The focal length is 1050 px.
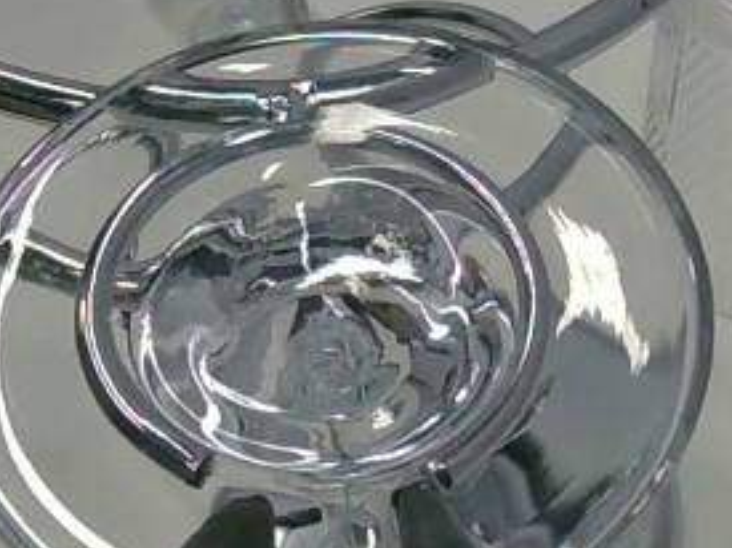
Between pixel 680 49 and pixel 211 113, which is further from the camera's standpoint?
pixel 680 49

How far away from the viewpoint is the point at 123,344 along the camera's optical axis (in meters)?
0.105

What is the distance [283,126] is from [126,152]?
0.67 inches

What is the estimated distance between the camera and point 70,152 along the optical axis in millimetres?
111

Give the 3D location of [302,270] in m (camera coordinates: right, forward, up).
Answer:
(-0.007, 0.115, 0.000)

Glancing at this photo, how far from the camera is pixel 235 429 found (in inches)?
4.07

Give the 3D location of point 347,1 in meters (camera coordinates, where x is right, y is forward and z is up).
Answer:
(-0.009, 0.546, 0.138)

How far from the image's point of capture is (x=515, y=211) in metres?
0.116

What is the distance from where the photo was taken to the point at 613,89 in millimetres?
473

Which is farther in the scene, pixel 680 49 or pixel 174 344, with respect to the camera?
pixel 680 49

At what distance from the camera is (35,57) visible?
0.550 metres

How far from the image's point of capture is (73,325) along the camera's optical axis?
104mm

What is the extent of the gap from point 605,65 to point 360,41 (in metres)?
0.391

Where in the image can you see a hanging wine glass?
(318, 365)

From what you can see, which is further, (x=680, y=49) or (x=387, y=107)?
(x=680, y=49)

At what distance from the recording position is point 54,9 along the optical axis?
576mm

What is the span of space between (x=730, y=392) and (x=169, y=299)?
28.9cm
